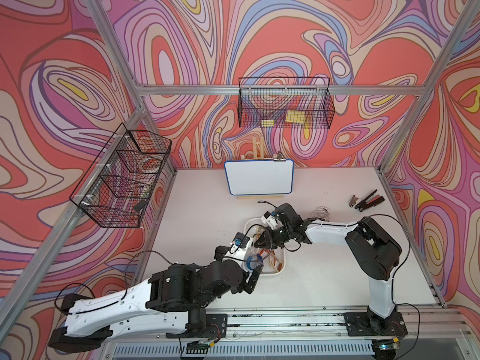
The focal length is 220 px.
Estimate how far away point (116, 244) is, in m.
0.823
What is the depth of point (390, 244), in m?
0.538
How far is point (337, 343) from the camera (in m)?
0.725
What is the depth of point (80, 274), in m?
0.661
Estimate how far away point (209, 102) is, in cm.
96.9
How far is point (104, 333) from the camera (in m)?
0.501
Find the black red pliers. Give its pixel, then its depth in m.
(361, 204), 1.045 m
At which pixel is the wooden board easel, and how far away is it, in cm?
(256, 148), 90.6 cm
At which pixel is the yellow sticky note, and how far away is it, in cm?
(298, 116), 91.3 cm
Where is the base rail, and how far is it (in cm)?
(316, 334), 74.2 cm
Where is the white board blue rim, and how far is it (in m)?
(243, 177), 0.988 m
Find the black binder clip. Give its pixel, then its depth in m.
(279, 158), 0.908 m
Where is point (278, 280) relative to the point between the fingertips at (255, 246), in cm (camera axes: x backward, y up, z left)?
3.0, -12.3, -8.9
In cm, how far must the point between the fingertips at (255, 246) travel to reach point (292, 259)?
16.7
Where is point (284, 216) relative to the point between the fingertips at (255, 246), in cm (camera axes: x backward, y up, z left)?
12.2, 13.5, -10.7
